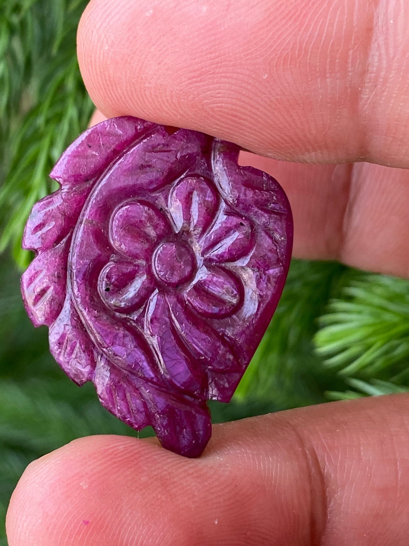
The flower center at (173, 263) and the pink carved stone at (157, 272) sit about 0.002m from each other.
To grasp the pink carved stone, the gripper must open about 0.024m.
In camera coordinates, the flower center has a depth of 0.071m.
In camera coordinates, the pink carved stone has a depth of 0.072m.
